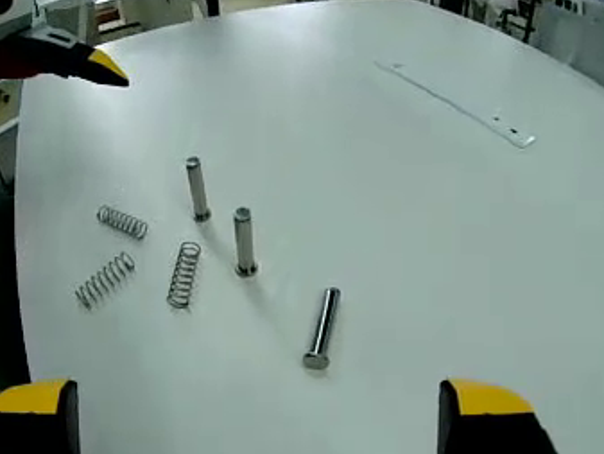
What's the distance from my viewpoint to point 131,422? In mm, please. Return JSON.
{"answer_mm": 195}
quick q: point 18,399 under 40 mm from the cam? Return JSON.
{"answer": false}
From where the camera sits, does point 282,415 lie nearer than point 153,164? Return JSON.
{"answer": true}
Measure point 117,340 to point 153,164, straight line. In mm, please. Return JSON.
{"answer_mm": 207}
